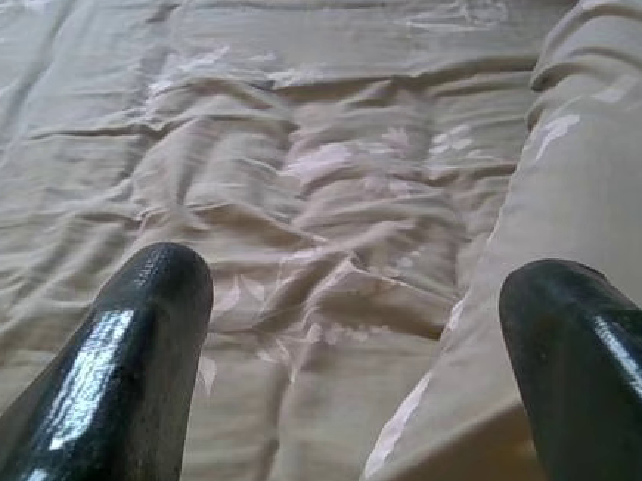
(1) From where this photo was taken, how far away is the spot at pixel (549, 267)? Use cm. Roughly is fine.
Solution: It's about 9 cm away.
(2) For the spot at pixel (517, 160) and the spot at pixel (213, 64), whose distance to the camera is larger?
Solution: The more distant is the spot at pixel (213, 64).
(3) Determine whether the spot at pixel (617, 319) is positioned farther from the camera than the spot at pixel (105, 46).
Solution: No
